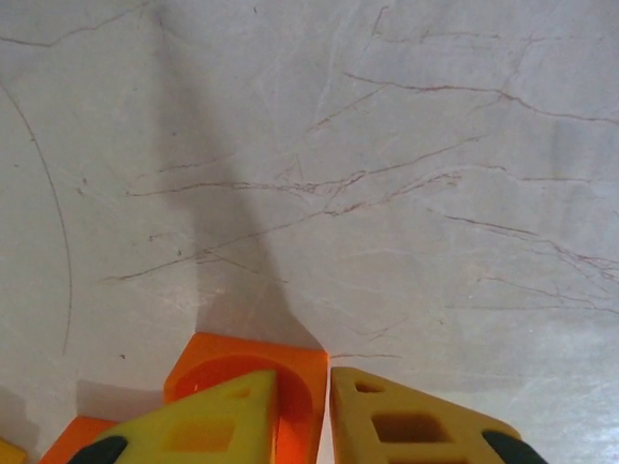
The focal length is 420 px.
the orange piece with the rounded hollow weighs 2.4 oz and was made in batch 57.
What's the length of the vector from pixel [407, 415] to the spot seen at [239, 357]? 3.7 cm
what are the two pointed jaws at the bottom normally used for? they're used for gripping and picking things up.
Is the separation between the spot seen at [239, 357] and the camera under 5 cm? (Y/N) N
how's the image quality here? a bit soft and grainy
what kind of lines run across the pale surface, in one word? veins
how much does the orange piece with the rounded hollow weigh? it weighs 2.4 oz.
